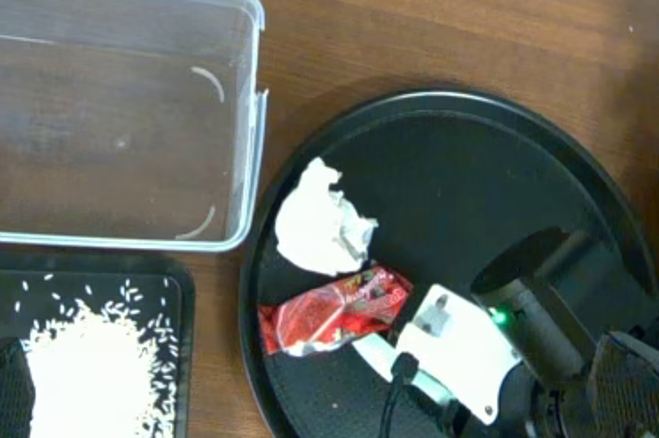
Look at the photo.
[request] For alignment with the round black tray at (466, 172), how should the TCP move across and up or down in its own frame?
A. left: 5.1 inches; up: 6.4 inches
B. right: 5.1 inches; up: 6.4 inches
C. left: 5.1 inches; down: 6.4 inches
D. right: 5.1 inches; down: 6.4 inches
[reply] D
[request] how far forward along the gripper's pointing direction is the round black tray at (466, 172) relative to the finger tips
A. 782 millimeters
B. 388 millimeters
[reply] B
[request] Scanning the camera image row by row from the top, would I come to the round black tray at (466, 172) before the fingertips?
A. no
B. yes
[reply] B
